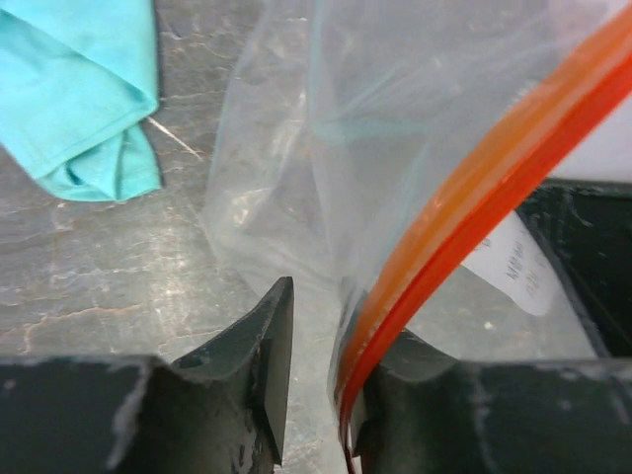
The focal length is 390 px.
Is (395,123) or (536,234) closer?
(536,234)

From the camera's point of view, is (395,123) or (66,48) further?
(395,123)

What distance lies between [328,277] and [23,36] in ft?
0.850

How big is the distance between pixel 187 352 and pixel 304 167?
0.546ft

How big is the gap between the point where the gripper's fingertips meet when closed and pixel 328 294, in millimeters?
160

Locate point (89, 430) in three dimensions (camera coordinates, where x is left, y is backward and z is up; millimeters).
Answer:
(18, -30, -15)

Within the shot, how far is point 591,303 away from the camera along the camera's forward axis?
109mm

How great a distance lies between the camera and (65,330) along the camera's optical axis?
0.275 metres

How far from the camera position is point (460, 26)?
1.016ft

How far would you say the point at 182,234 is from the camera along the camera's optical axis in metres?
0.284

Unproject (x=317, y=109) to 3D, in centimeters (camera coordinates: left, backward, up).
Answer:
(0.4, -29.5, 9.7)

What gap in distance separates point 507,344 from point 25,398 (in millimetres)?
369

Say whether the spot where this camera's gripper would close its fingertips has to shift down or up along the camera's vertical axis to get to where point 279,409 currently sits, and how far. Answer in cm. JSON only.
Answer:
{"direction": "down", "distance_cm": 3.0}

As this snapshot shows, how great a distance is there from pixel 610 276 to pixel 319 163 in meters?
0.219

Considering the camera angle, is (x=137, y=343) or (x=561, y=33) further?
(x=561, y=33)

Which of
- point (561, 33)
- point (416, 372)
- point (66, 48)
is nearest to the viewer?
point (416, 372)

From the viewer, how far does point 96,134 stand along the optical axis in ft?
0.840

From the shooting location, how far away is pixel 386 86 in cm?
30.3

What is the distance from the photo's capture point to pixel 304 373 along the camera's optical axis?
0.308 meters

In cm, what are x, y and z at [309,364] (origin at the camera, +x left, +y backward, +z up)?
(1.0, -30.8, -10.3)

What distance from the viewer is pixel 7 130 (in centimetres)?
24.6

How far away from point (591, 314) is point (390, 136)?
224 mm

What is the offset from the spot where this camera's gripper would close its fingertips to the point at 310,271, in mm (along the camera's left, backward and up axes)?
(7, -154, -8)

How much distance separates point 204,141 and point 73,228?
111 mm

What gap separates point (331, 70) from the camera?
29.4 cm

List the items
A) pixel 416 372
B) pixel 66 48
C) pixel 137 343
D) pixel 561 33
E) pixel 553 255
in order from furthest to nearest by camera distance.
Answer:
1. pixel 561 33
2. pixel 137 343
3. pixel 66 48
4. pixel 553 255
5. pixel 416 372

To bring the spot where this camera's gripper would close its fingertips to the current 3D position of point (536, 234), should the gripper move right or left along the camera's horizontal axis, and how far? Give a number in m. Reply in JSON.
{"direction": "right", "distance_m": 0.072}
